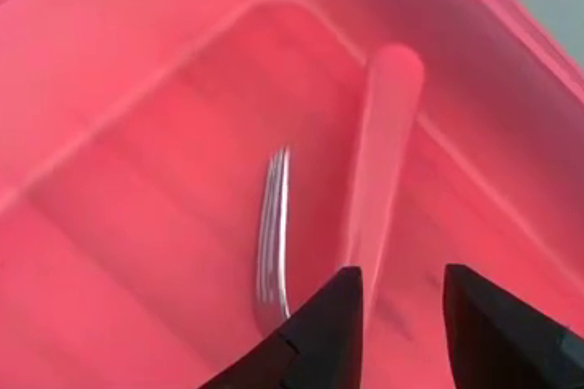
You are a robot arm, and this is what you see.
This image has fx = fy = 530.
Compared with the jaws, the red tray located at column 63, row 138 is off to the left.
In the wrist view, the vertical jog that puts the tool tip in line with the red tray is 1.5 cm up.
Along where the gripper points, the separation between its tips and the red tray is 6.2 cm.
